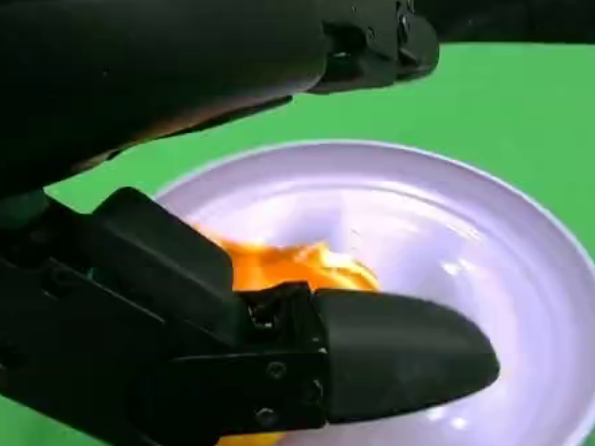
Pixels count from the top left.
From the plate near (531, 320) to the point at (331, 130) it is 0.20 metres.
From the lens, the plate near (531, 320) is about 0.20 metres away.
Of the two, the point at (461, 211) and the point at (545, 394), the farther is the point at (461, 211).
Of the point at (482, 32) and the point at (249, 129), the one with the larger depth is the point at (482, 32).
In this photo, of the point at (79, 198) and the point at (460, 414), the one closer to the camera is the point at (460, 414).
The point at (331, 130) appears at a camera distance of 0.36 metres.
The vector from the point at (461, 211) to the point at (482, 32) has a length of 0.69 metres.
A straight line from the point at (79, 198) to the point at (545, 394) would be 0.25 metres long.
